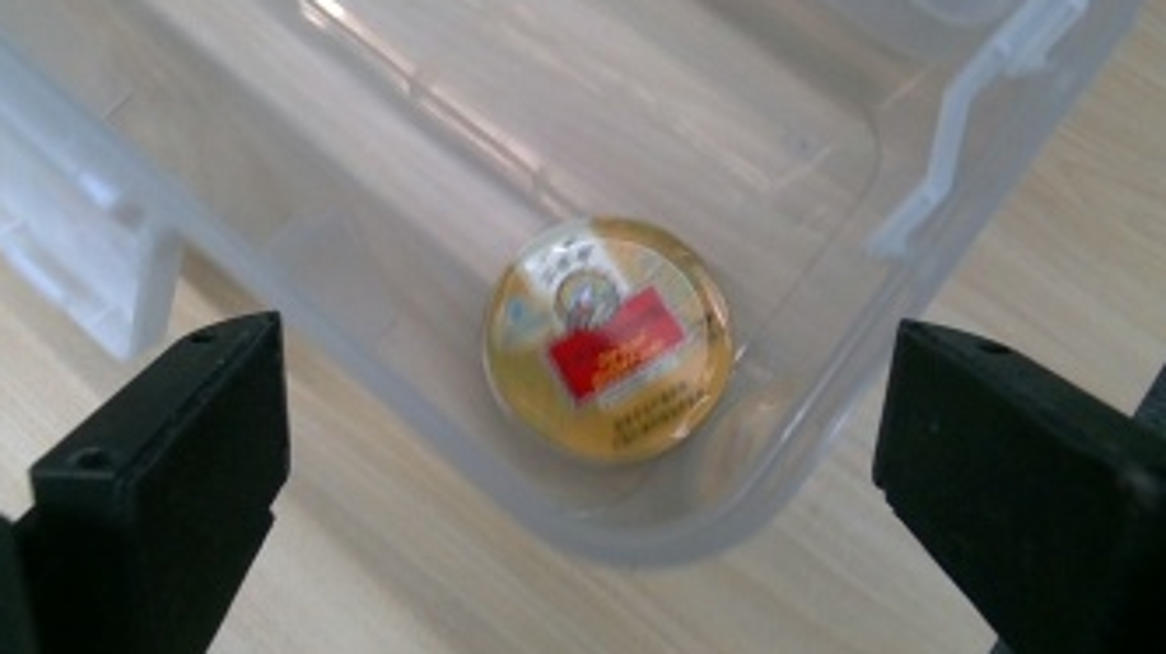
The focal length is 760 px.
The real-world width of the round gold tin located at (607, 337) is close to 66 mm.
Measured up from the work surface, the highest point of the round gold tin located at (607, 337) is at 39 mm.
